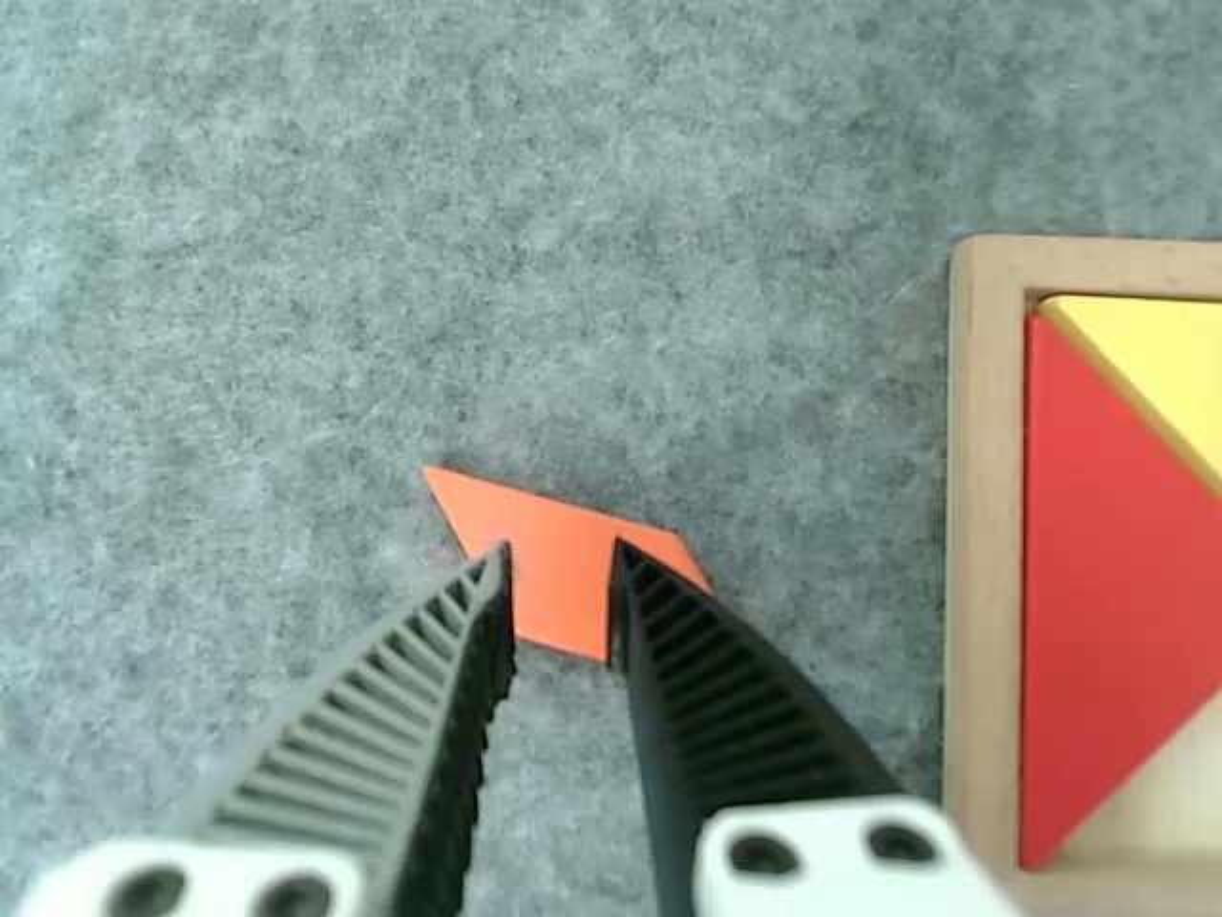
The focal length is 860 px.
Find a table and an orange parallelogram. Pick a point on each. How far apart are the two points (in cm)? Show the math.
Table: at (287, 232), depth ~ 15.6 cm
Orange parallelogram: at (545, 520), depth ~ 14.3 cm
Offset across the image ~ 7.0 cm
Depth offset = 15.6 - 14.3 = 1.3 cm
Total distance = sqrt(offset across the image**2 + depth offset**2) = sqrt(7.0**2 + 1.3**2) = 7.1 cm
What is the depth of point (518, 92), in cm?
15.7
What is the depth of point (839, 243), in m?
0.152
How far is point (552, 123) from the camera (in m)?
0.156
